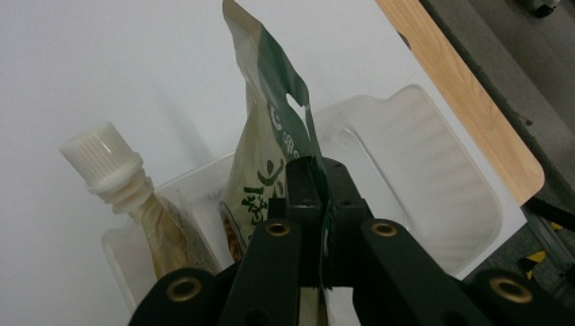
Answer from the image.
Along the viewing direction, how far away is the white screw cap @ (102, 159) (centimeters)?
Roughly 9.2 centimeters.
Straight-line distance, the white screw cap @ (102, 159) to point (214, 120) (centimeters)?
Roughly 18.9 centimeters.
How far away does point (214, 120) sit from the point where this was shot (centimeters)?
Roughly 27.7 centimeters.
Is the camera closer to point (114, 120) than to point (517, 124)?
Yes.
